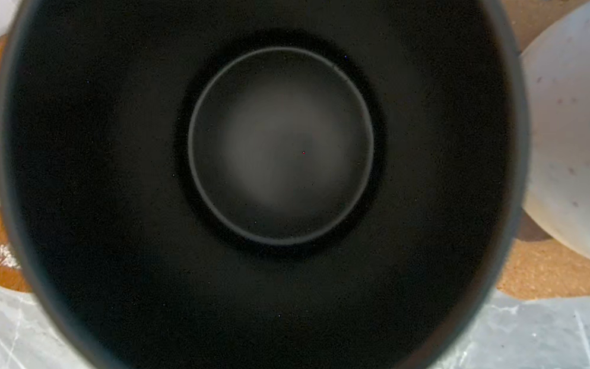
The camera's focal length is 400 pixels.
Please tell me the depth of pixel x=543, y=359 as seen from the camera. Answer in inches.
7.2

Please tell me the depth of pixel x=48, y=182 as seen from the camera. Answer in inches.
2.7

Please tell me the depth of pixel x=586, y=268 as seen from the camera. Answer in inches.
6.9

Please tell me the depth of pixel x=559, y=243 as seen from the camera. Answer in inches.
6.8

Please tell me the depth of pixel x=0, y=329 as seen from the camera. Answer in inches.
7.2

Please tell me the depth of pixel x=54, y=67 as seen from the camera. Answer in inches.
2.6

